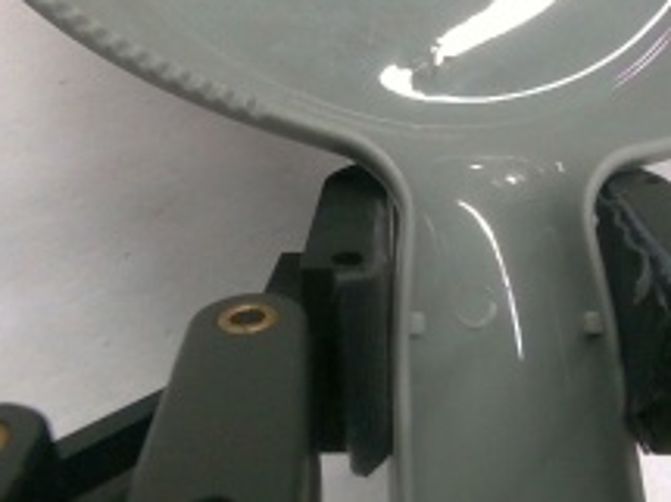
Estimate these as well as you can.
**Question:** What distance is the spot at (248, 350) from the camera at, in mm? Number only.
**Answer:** 75

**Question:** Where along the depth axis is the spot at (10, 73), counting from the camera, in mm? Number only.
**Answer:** 186

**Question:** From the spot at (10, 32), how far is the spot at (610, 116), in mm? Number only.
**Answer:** 154

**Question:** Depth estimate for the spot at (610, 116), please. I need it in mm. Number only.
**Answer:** 122

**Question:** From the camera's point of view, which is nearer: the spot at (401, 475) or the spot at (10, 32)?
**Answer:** spot at (401, 475)

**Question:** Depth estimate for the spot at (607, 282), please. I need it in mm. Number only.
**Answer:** 94

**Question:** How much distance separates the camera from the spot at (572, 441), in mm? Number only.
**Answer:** 85

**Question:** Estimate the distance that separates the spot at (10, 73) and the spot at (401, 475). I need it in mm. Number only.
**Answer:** 152

